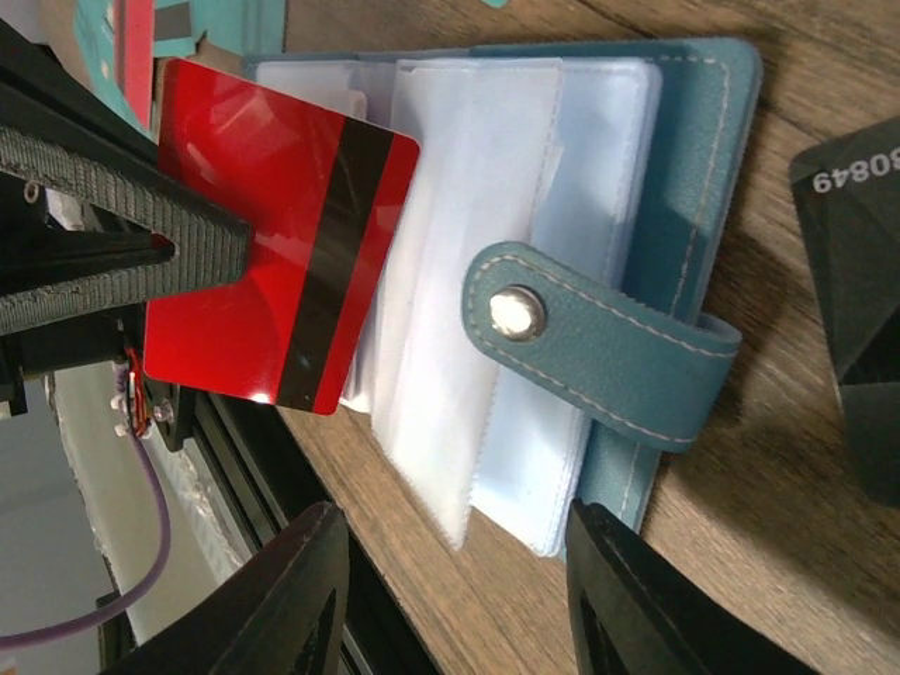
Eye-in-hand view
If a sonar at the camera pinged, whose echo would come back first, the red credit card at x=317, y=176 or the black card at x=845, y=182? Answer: the black card
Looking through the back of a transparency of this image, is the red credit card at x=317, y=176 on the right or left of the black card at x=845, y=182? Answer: right
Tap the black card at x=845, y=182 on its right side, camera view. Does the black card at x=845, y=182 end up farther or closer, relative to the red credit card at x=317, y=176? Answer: closer
